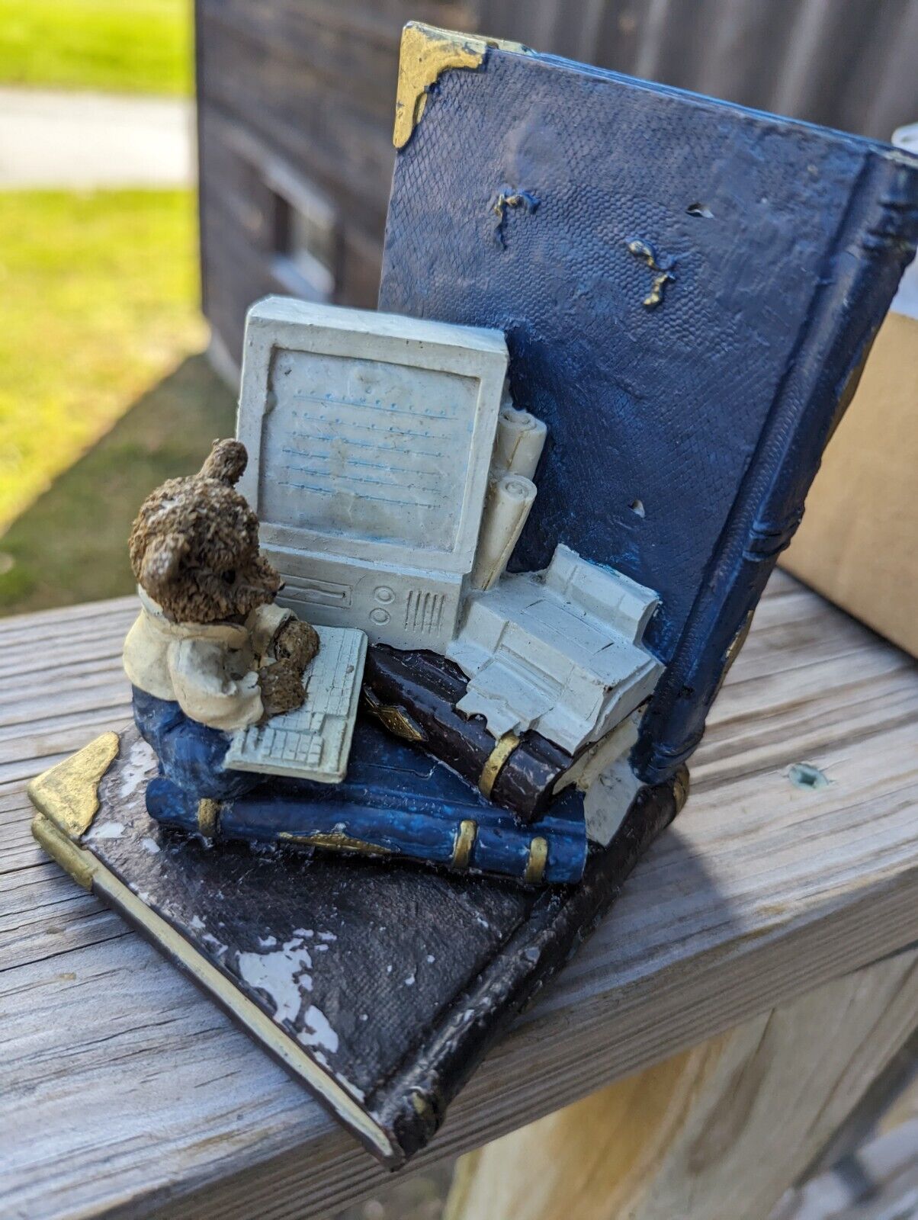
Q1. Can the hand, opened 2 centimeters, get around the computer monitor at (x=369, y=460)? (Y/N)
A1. N.

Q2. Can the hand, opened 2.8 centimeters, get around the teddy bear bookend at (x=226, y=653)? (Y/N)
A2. N.

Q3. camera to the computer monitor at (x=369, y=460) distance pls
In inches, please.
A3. 12.4 inches.

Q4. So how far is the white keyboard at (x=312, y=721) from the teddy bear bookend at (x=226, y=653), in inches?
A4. 0.9 inches.

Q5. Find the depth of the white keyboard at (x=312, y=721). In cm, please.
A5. 30.6 centimeters.

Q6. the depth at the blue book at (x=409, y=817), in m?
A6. 0.310 meters.

